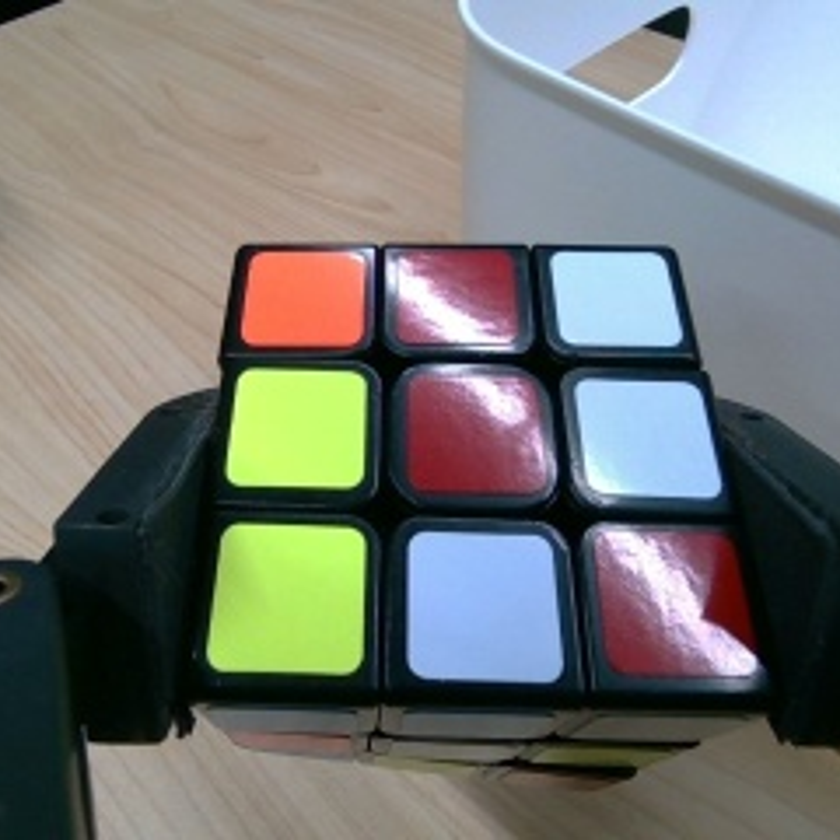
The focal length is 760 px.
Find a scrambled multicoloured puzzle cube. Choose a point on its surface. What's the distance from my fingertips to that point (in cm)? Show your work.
Where the fingertips would meet: pixel (450, 464), depth ≈ 11.2 cm
Scrambled multicoloured puzzle cube: pixel (477, 610), depth ≈ 7.9 cm
Forward = object depth - fingertip depth = 7.9 - 11.2 = -3.3 cm
Right of the fingertips ≈ 0.0 cm
Down from the fingertips ≈ 1.3 cm
Distance = √(forward² + right² + down²) = √((-3.3)² + 0.0² + 1.3²) = 3.5 cm
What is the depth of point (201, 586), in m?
0.08
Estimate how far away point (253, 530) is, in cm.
8.4
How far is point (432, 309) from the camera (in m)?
0.10
